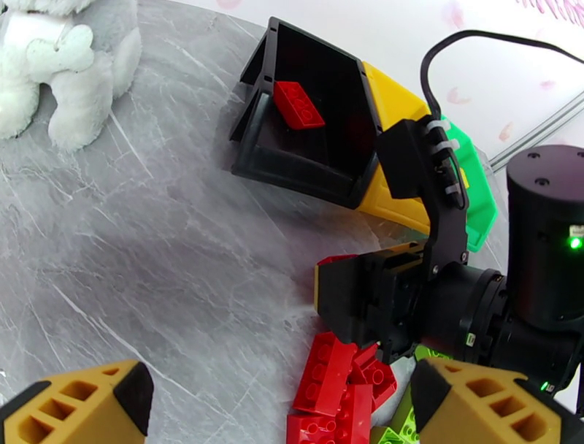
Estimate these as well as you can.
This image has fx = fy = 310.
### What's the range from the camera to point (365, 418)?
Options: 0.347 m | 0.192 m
0.192 m

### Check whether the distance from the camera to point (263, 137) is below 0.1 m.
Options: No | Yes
No

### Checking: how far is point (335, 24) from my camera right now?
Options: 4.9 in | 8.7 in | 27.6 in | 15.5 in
15.5 in

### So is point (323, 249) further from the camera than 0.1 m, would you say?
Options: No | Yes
Yes

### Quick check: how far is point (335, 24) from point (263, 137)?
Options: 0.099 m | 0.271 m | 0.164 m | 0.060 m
0.271 m

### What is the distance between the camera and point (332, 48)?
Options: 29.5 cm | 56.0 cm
29.5 cm

